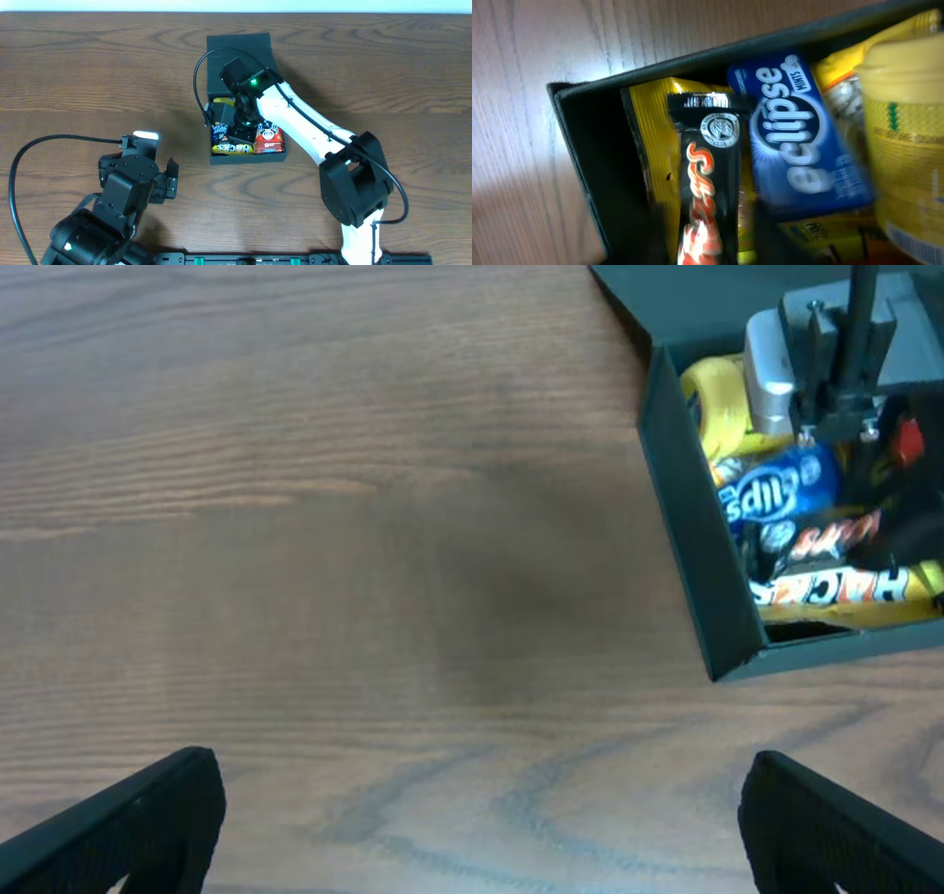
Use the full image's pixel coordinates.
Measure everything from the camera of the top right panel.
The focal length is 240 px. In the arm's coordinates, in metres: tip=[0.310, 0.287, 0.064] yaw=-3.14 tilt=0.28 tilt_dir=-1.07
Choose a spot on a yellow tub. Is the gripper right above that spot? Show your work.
Yellow tub: pixel (907, 132)
Spot straight below the gripper: (705, 219)
Offset right in the picture: about 0.071 m
Offset up in the picture: about 0.036 m
Picture right, in the arm's axes = (cos(yaw), sin(yaw)) = (cos(-3.14), sin(-3.14)) = (-1.000, -0.002)
Picture up, in the arm's axes = (-sin(yaw), cos(yaw)) = (0.002, -1.000)
Move = offset right * picture right + offset up * picture up = 0.071 * (-1.000, -0.002) + 0.036 * (0.002, -1.000) = (-0.071, -0.036) m
Goal = tip + move = (0.310, 0.287) + (-0.071, -0.036) = (0.239, 0.251) m
Length of the move = sqrt((-0.071)^2 + (-0.036)^2) = 0.080 m
Lined up (within 0.02 m)? 0.080 >= 0.02, so no
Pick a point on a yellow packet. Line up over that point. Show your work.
Yellow packet: pixel (649, 140)
Spot straight below the gripper: (705, 219)
Offset right in the picture: about -0.033 m
Offset up in the picture: about 0.025 m
Picture right, in the arm's axes = (cos(yaw), sin(yaw)) = (cos(-3.14), sin(-3.14)) = (-1.000, -0.002)
Picture up, in the arm's axes = (-sin(yaw), cos(yaw)) = (0.002, -1.000)
Move = offset right * picture right + offset up * picture up = -0.033 * (-1.000, -0.002) + 0.025 * (0.002, -1.000) = (0.033, -0.025) m
Goal = tip + move = (0.310, 0.287) + (0.033, -0.025) = (0.343, 0.262) m
Length of the move = sqrt(0.033^2 + (-0.025)^2) = 0.041 m
Lined up before moving (within 0.02 m)? 0.041 >= 0.02, so no
